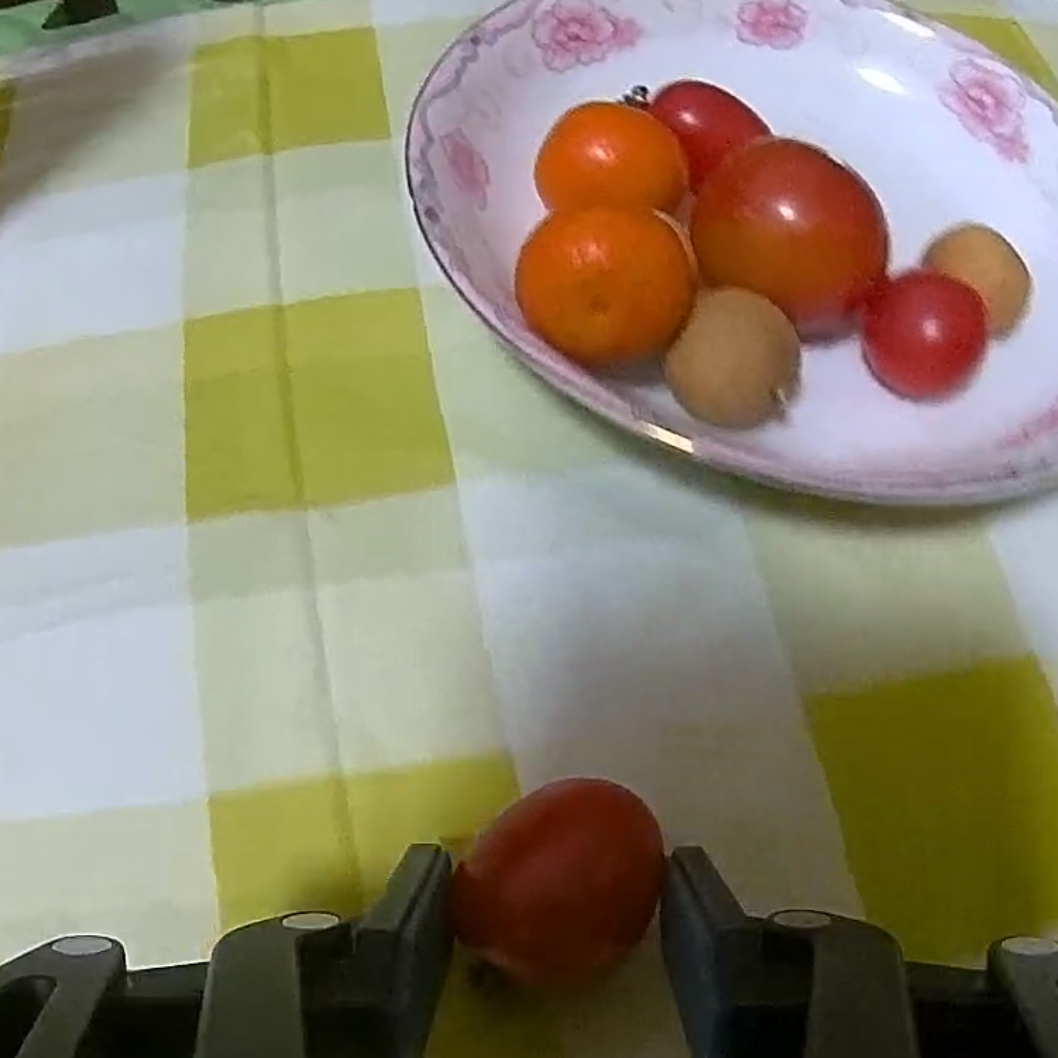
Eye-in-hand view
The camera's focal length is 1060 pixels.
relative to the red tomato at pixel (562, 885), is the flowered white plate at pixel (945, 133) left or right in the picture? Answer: right
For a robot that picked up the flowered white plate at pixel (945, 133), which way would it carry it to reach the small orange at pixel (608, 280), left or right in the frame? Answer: left
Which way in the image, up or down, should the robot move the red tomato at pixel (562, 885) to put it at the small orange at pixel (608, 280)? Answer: up
